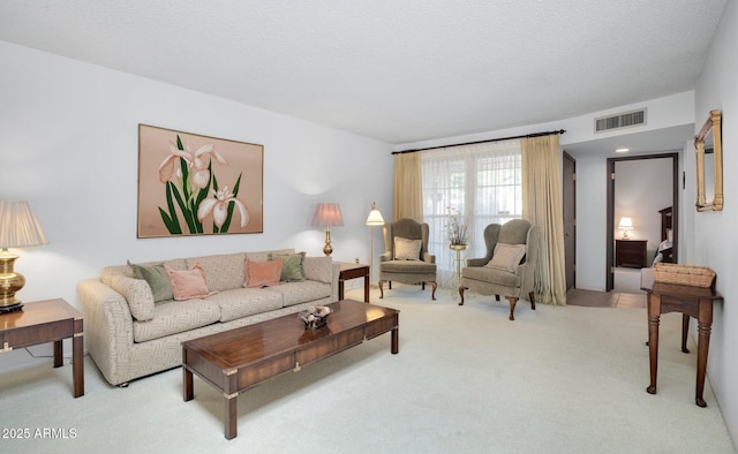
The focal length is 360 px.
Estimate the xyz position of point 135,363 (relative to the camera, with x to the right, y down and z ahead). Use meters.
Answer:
(-1.65, 0.97, 2.55)

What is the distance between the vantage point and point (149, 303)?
2.63 metres

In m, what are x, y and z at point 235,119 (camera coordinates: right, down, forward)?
(-1.52, -1.23, 4.12)

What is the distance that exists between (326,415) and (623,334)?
3.20m

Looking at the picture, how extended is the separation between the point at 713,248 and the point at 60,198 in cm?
501

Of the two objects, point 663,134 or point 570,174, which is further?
point 570,174

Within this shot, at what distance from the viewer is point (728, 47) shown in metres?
2.20

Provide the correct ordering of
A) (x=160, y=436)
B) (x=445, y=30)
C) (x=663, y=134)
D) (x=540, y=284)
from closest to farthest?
(x=160, y=436), (x=445, y=30), (x=663, y=134), (x=540, y=284)

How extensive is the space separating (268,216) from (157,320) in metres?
2.00

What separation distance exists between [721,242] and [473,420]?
1.96 m

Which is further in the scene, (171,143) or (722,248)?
(171,143)

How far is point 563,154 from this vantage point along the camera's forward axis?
5254 mm

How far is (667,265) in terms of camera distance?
2.53 m

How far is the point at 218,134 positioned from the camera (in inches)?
156

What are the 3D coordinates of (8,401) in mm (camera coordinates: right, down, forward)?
(-2307, 1119, 2314)

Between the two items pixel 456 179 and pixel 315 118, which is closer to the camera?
pixel 315 118

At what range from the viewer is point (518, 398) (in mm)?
2373

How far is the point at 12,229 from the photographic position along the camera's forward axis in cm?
237

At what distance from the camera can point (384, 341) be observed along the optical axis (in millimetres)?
3400

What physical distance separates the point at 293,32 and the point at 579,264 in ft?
19.3

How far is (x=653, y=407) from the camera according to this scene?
2.26 meters

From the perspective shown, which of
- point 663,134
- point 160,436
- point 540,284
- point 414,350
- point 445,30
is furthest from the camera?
point 540,284

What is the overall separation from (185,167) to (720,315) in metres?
4.52
